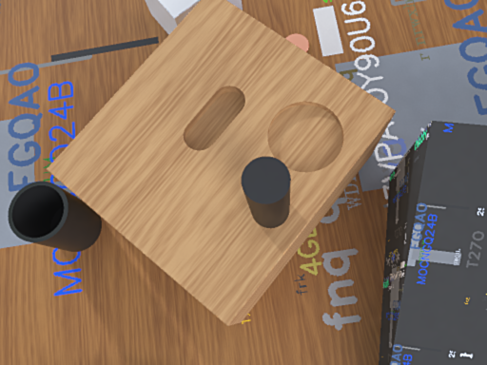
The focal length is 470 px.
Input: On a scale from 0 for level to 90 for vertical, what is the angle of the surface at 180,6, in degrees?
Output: 1
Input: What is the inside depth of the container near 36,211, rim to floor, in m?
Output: 0.044
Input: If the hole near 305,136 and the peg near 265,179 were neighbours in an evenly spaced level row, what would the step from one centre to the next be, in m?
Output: 0.043
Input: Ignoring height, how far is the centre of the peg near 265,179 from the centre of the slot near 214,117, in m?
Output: 0.058
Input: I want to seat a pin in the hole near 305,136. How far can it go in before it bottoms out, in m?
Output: 0.005
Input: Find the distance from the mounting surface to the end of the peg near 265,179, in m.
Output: 0.055
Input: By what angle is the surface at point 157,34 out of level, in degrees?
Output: 0
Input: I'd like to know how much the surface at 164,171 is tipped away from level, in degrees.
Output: 0
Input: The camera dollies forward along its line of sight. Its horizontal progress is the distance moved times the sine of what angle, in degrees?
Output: 16
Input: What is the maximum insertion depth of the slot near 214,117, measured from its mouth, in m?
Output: 0.007
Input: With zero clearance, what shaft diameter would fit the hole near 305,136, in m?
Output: 0.039
